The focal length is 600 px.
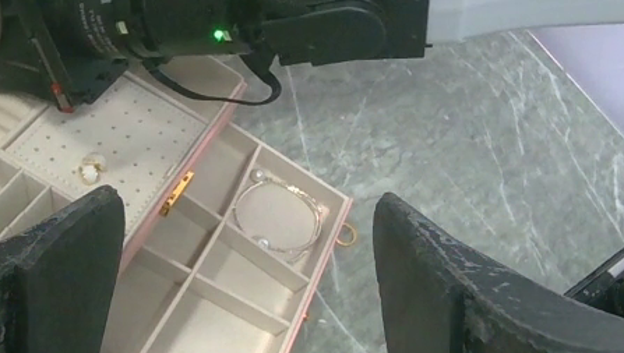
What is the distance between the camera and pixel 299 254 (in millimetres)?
494

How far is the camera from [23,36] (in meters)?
0.340

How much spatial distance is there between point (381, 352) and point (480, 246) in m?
0.164

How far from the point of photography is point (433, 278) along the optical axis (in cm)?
9.7

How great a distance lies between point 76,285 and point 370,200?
1.514 feet

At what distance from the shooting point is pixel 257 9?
0.284 m

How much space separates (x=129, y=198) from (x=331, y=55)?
178 millimetres

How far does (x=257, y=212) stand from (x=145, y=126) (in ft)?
0.418

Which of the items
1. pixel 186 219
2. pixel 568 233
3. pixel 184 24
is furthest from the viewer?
pixel 568 233

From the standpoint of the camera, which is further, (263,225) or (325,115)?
(325,115)

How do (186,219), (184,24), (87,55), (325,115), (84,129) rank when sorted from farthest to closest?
(325,115) → (186,219) → (84,129) → (87,55) → (184,24)

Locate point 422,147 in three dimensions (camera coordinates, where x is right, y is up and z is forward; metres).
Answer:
(0.112, 0.031, 0.630)

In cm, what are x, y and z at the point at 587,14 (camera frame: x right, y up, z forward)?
(12.4, 7.4, 27.5)

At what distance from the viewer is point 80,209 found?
120 mm

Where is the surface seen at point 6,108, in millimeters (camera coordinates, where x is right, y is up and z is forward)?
(-204, 45, 386)

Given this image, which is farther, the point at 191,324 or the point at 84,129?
the point at 191,324

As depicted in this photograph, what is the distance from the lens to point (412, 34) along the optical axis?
0.277 metres

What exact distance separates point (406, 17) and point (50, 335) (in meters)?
0.215

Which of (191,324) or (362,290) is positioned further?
(362,290)

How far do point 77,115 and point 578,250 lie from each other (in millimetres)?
511

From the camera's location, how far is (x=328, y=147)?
57.8 cm

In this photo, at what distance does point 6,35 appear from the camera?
0.345m

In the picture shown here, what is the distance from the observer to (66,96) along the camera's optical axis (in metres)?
0.333
